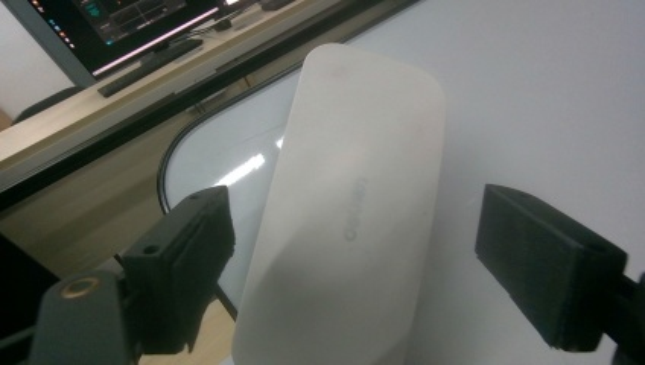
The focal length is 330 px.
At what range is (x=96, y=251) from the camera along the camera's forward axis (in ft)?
4.191

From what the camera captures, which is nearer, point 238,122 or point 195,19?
point 238,122

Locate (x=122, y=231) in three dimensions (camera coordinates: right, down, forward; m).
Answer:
(-0.786, 0.193, 1.289)

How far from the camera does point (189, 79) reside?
1139mm

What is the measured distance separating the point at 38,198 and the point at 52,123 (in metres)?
0.264

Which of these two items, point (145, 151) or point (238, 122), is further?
point (145, 151)

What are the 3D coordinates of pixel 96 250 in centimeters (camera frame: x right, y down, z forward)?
(-88.0, 26.2, 127.5)

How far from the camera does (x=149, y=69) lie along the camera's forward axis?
1224 mm

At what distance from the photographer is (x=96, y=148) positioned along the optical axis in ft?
2.639

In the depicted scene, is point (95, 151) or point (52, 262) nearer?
point (95, 151)

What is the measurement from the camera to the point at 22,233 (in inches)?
44.25

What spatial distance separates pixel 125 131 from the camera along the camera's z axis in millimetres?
825

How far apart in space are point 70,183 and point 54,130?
184 mm

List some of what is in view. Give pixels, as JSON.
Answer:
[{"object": "eraser", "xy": [350, 221]}]

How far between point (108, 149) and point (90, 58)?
2.222 feet

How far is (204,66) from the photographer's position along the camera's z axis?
1.139m

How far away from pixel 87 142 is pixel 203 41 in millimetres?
657

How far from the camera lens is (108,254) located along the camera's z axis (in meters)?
1.306
